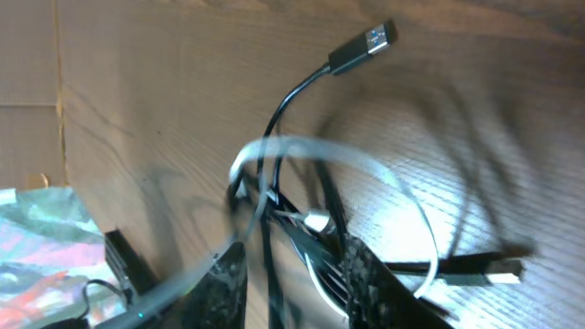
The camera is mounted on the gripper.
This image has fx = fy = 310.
[request] how far between pixel (579, 229) and pixel (463, 304)
Report lengths in centimetres. Format: JSON
[reply] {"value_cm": 6.7}
[request] how far between pixel (234, 311) and pixel (487, 298)
Report lengths in centimetres. Format: JSON
[reply] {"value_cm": 14.3}
[request] how far between pixel (237, 301) and pixel (520, 47)
Report lengths in centimetres. Format: JSON
[reply] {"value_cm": 15.5}
